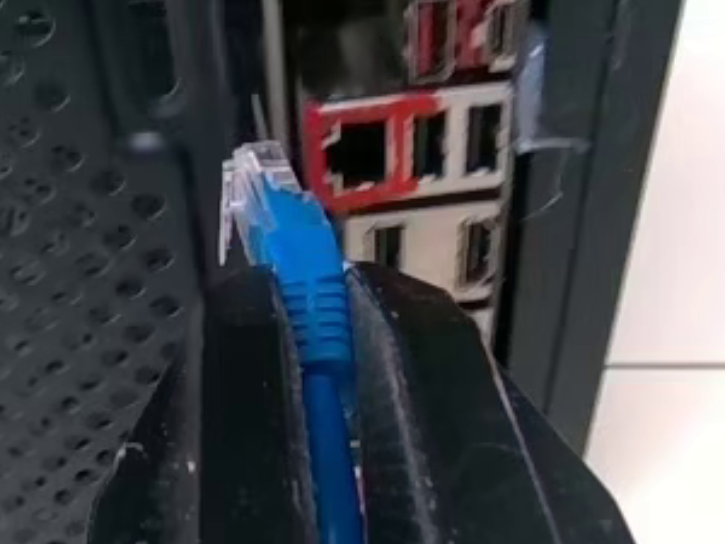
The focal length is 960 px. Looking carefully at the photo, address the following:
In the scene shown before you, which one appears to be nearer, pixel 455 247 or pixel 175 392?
pixel 175 392

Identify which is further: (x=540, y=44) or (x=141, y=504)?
(x=540, y=44)

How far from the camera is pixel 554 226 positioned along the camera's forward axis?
172 millimetres

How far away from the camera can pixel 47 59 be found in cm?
12.8

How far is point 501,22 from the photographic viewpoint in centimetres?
14.4

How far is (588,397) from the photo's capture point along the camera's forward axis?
0.205m

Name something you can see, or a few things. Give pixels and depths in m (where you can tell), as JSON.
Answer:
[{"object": "blue ethernet cable", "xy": [308, 320]}, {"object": "port", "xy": [358, 143], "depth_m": 0.152}]

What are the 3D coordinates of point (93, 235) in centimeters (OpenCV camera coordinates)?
(-4.3, -0.6, 14.8)

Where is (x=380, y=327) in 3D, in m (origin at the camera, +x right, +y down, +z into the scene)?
(0.001, 0.004, 0.079)

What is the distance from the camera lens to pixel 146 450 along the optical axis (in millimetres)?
68

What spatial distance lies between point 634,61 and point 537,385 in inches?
2.74

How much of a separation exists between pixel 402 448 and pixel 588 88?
0.328 feet

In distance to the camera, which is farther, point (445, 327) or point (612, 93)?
point (612, 93)

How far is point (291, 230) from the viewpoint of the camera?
0.103 metres

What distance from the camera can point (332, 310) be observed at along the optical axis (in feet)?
0.301

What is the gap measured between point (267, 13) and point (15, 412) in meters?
0.088

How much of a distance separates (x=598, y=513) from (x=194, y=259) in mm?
100

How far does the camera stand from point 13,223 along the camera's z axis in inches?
5.67
